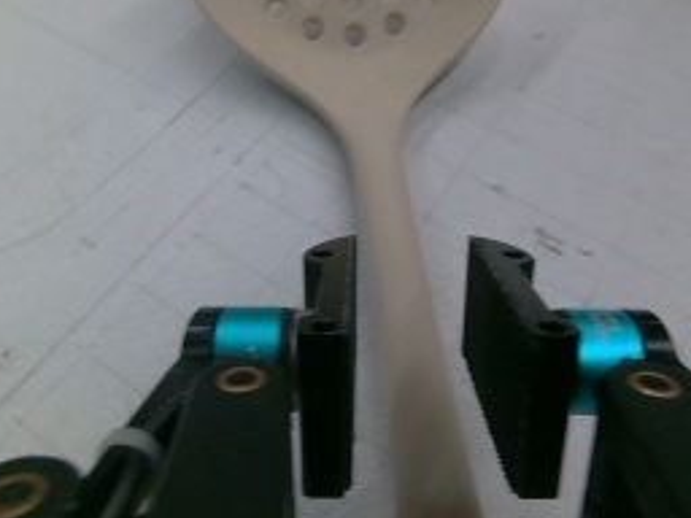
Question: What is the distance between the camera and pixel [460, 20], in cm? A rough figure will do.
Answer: 18 centimeters

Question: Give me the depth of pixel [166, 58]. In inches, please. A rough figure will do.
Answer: 7 inches

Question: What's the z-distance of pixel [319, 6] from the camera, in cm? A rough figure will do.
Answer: 18 centimeters

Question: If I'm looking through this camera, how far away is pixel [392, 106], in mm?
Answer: 173 millimeters

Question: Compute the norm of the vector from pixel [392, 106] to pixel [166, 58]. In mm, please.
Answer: 77 millimeters

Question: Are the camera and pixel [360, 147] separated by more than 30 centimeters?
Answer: no

